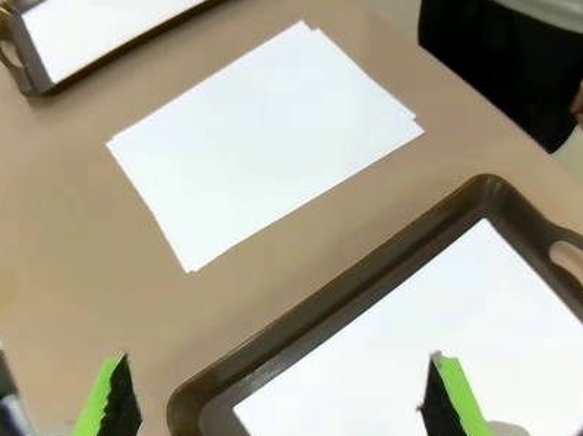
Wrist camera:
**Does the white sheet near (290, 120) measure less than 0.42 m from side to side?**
yes

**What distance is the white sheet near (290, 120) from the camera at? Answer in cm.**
58.7 cm

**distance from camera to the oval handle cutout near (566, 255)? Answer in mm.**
457 mm

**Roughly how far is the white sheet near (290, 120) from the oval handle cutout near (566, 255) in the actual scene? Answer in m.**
0.327 m

